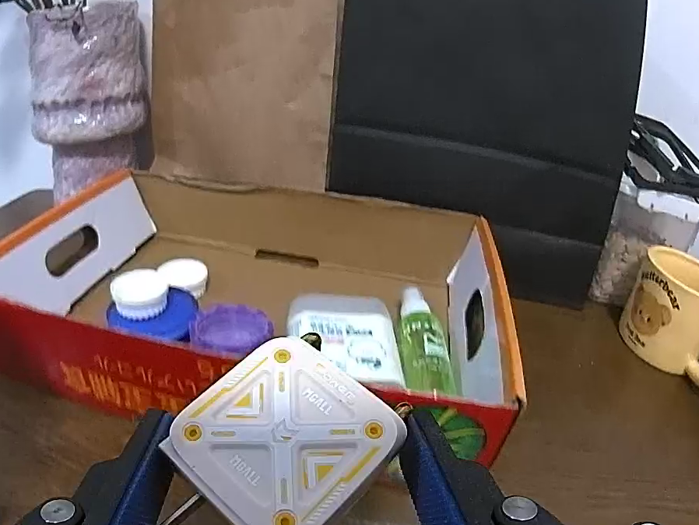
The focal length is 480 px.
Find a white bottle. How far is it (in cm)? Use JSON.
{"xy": [343, 339], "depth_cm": 26.0}
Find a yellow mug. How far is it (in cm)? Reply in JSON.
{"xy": [678, 315], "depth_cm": 28.2}
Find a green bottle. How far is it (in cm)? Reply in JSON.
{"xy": [425, 343], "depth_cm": 28.0}
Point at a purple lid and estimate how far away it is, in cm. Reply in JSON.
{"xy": [230, 327], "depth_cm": 30.2}
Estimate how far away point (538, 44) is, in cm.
29.8
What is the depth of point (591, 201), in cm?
33.7
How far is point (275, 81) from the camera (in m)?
0.41
